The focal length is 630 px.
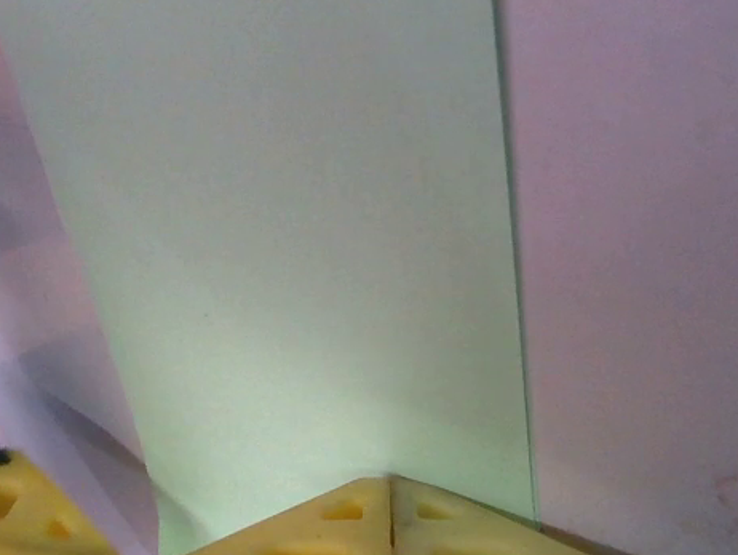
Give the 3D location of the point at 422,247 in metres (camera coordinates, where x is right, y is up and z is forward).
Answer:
(0.006, 0.004, 0.073)

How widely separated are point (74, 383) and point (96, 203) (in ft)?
0.202

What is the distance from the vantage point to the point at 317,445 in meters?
0.101

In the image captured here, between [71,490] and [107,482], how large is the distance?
33 mm

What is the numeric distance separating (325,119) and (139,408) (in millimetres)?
91

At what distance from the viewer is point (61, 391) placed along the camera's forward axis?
0.549 feet

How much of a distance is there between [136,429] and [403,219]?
0.330 ft

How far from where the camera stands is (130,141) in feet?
0.343

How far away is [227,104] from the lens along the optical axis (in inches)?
3.39

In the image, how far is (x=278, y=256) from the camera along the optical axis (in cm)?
9.1

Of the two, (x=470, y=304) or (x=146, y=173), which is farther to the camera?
(x=146, y=173)

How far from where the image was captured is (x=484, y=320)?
2.81 inches

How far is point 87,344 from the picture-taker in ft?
0.477

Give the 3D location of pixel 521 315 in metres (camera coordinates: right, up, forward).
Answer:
(0.017, -0.004, 0.068)

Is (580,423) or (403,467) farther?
(403,467)

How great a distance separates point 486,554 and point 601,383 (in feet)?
0.079

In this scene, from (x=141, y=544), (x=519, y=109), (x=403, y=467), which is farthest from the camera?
(x=141, y=544)

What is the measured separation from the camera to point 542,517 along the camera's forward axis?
0.250 feet

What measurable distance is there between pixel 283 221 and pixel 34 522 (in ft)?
0.269

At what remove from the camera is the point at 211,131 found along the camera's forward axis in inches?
3.55

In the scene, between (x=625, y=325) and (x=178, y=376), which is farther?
(x=178, y=376)

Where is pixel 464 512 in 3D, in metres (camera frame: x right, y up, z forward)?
(0.012, -0.030, 0.078)

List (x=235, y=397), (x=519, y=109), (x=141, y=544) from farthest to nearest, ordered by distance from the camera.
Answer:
(x=141, y=544) → (x=235, y=397) → (x=519, y=109)
